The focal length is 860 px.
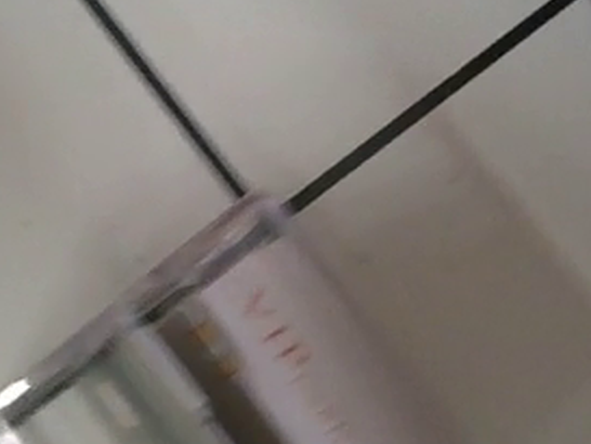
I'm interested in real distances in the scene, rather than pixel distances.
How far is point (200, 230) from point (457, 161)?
2.53 inches

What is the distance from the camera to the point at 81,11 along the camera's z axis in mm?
208

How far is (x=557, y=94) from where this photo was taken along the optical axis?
0.216 m

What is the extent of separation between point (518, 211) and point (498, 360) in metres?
0.036

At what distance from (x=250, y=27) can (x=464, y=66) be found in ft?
0.174

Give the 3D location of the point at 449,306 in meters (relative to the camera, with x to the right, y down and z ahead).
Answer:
(0.036, 0.020, 0.210)

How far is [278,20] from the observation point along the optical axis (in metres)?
0.212

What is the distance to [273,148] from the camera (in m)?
0.209

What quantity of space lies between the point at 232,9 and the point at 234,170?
0.131 ft

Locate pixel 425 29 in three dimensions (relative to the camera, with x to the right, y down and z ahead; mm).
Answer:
(31, -47, 215)

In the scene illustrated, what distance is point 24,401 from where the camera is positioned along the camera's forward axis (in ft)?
0.651

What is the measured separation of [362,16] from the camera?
214mm

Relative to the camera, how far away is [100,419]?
19.9 cm

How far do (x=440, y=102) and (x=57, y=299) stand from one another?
4.11 inches

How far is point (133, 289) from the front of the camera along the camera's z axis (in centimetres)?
20.2

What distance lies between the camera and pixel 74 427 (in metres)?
0.198

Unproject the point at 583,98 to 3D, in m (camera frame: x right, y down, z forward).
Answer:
(0.069, -0.030, 0.217)

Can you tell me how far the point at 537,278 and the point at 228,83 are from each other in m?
0.087
